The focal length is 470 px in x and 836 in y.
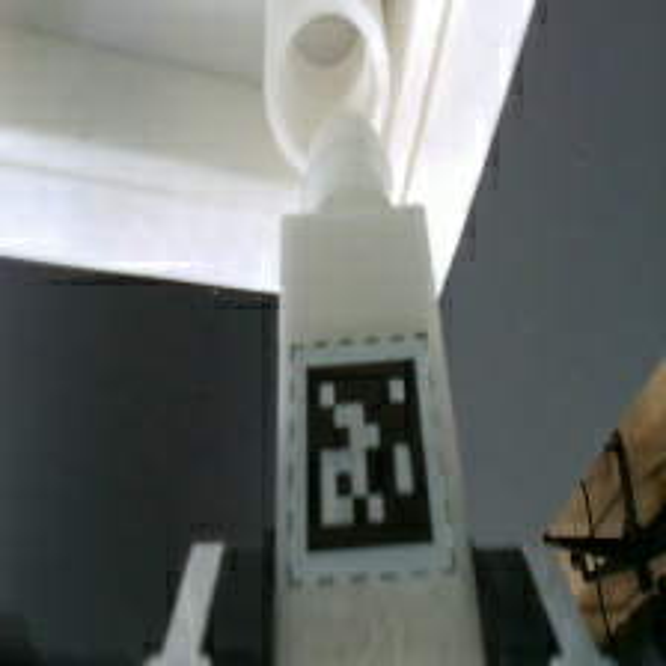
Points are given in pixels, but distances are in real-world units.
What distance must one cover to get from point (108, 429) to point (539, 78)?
208mm

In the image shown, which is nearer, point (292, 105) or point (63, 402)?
point (292, 105)

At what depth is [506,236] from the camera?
0.194 meters

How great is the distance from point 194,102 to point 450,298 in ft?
0.389

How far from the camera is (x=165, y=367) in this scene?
0.213 metres

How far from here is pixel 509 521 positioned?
1.011 feet

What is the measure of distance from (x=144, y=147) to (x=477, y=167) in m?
0.095

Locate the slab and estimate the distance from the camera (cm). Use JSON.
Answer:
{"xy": [120, 150], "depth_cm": 12.8}

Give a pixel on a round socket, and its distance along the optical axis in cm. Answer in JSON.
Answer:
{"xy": [328, 43], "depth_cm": 14.4}

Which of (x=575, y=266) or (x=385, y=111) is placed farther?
(x=575, y=266)

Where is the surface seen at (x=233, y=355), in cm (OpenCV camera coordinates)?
(-4.7, 0.7, 21.3)

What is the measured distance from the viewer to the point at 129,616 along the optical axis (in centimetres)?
32.9

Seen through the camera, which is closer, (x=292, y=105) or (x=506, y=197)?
(x=292, y=105)

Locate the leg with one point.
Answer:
(364,358)

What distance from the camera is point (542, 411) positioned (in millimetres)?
254

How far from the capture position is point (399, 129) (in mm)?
132

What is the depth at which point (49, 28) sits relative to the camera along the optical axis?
13.7 cm

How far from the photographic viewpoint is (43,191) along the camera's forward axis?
130 millimetres

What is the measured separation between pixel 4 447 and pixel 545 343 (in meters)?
0.266

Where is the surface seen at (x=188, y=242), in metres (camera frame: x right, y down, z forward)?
(-0.045, -0.014, 0.141)
